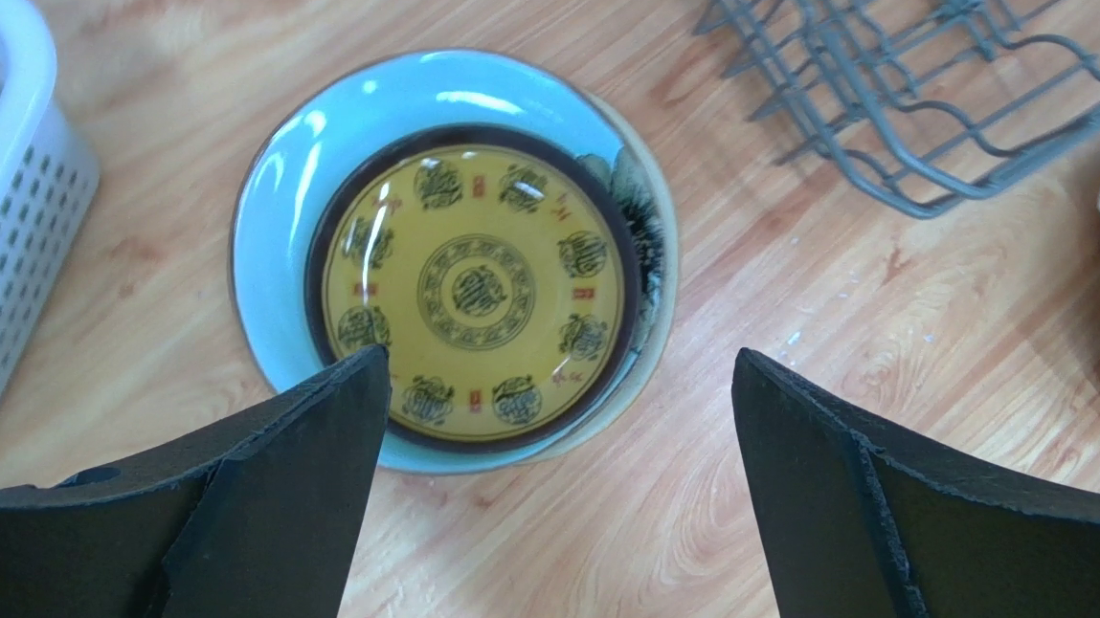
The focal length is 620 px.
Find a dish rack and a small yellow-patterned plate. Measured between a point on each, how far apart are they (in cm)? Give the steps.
Dish rack: pixel (927, 51), depth ≈ 36.8 cm
Small yellow-patterned plate: pixel (472, 271), depth ≈ 29.6 cm
Gap across the image ≈ 29.3 cm
Depth gap = 36.8 − 29.6 = 7.2 cm
Total distance = √(gap across the image² + depth gap²) = √(29.3² + 7.2²) = 30.2 cm
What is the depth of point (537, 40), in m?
0.343
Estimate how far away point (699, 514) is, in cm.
31.9
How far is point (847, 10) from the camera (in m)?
0.359
